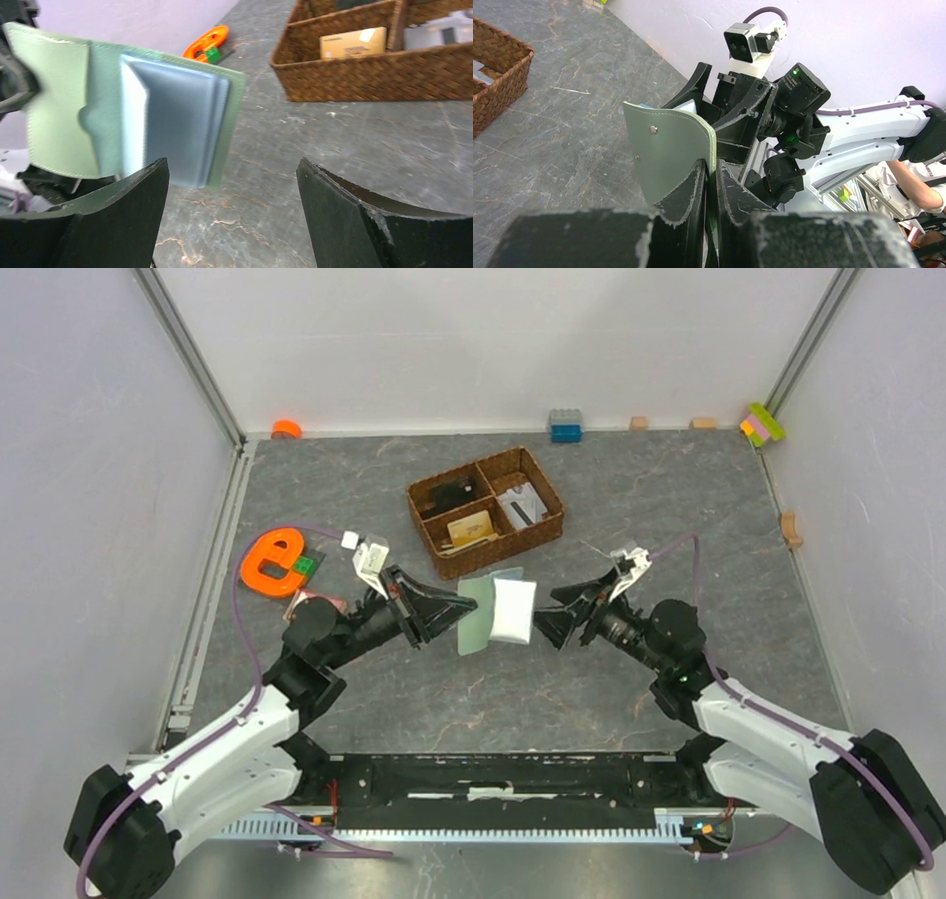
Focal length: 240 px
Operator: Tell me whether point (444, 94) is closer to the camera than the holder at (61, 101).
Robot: no
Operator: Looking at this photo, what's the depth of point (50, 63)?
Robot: 148 mm
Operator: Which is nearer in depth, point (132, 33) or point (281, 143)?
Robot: point (281, 143)
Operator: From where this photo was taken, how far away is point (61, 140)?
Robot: 167 mm
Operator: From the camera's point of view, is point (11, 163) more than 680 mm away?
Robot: no
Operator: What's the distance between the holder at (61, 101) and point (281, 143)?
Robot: 272 mm
